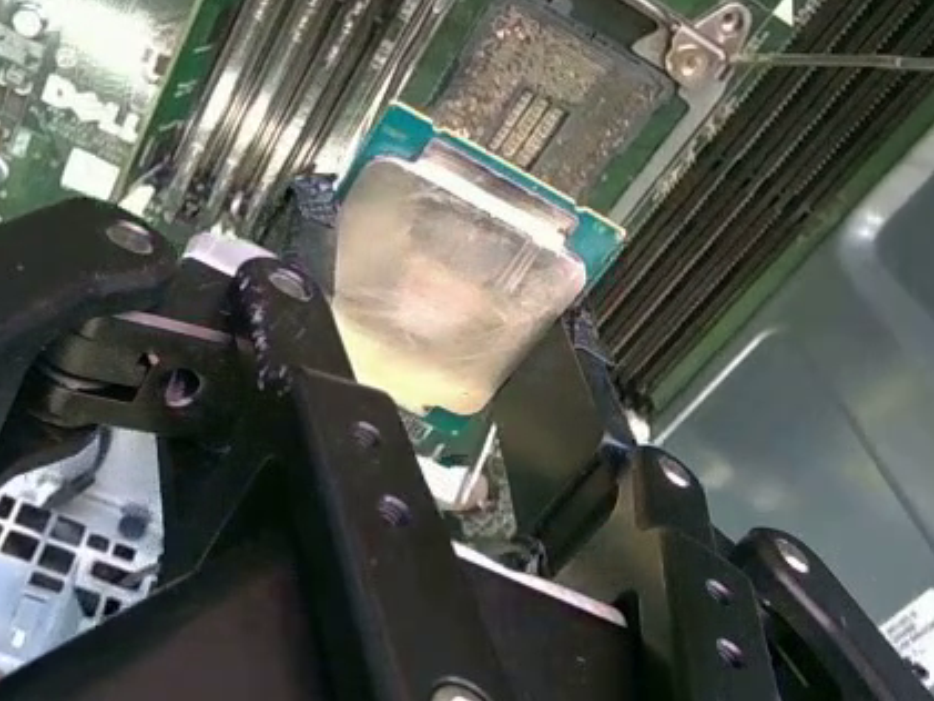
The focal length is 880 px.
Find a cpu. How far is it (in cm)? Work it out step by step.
Position in the image: (458, 276)
Edge pixels: (336, 216), (542, 334)
Apparent span = sqrt((542 - 336)^2 + (334 - 216)^2) = 237 px
Physical span: about 4.1 cm
Distance = focal length * physical span / apparent span = 880 * 4.1 / 237 = 15.2 cm
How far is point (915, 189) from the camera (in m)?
0.227
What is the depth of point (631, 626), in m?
0.092
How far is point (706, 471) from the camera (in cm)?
25.3
